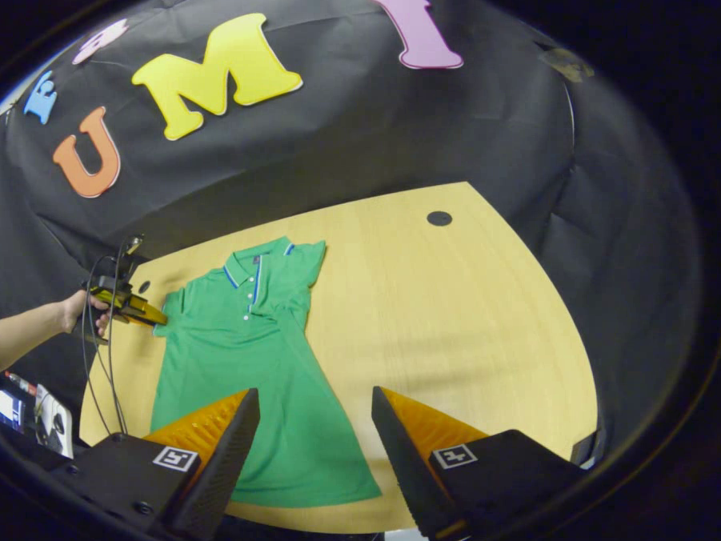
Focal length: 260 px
Query: What is the distance between the camera and the wooden table @ (x=475, y=322)?
Result: 0.351 m.
Query: How far off is pixel (x=266, y=441) from whoever took this picture?
Result: 0.254 m.
Query: i need the depth for the green polo shirt @ (x=250, y=362)
Result: 0.352 m.
Query: Given pixel (x=322, y=191) and pixel (x=130, y=431), return the one farther from the camera.
Result: Pixel (x=322, y=191).
Query: How far are the green polo shirt @ (x=250, y=362) and the wooden table @ (x=475, y=322) from each other?
Result: 0.351 m.
Query: What's the camera's distance to pixel (x=336, y=236)?
Result: 0.555 m.
